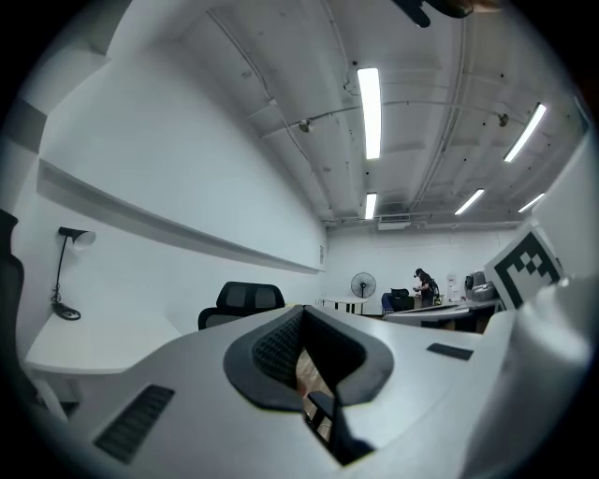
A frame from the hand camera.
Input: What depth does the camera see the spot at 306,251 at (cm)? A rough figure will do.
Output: 302 cm
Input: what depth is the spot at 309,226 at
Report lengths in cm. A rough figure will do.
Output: 328 cm
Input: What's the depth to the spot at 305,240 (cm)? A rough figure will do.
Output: 299 cm
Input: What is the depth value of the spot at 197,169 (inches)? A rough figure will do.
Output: 37 in
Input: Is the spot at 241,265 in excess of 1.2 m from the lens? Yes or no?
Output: yes
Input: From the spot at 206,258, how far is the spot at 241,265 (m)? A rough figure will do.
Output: 0.46 m
